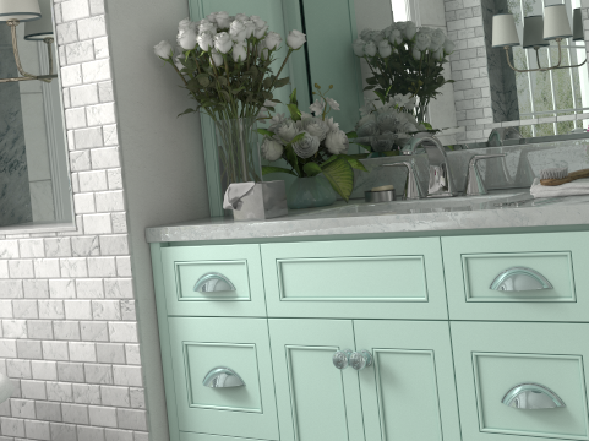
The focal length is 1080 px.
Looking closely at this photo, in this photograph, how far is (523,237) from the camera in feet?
8.44

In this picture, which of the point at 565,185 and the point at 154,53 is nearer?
the point at 565,185

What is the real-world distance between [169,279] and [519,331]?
1.18 meters

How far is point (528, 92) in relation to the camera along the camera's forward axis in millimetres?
3294

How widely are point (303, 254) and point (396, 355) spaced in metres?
0.38

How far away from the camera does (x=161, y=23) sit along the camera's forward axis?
346cm

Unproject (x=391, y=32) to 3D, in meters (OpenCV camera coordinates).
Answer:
(0.32, -0.63, 3.58)

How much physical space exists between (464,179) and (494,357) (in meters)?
0.92

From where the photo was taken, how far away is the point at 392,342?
9.34 feet

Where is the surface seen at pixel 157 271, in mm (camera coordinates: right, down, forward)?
(-419, 153, 3375)

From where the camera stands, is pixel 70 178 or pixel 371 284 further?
pixel 70 178

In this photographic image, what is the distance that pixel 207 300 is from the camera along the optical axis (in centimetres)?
326

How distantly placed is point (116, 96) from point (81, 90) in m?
0.15

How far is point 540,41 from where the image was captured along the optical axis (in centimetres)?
325

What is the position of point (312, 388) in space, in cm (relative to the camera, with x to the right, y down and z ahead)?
(5, 46, 304)

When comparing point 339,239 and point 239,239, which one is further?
point 239,239

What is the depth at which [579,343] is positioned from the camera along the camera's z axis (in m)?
2.51

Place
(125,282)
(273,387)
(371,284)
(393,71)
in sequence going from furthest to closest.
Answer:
(393,71)
(125,282)
(273,387)
(371,284)

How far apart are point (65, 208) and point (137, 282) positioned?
0.57 m

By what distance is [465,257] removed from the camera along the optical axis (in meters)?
2.68

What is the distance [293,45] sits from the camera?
132 inches

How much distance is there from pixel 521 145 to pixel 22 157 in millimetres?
1759

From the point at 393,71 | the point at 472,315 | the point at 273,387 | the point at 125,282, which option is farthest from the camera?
the point at 393,71
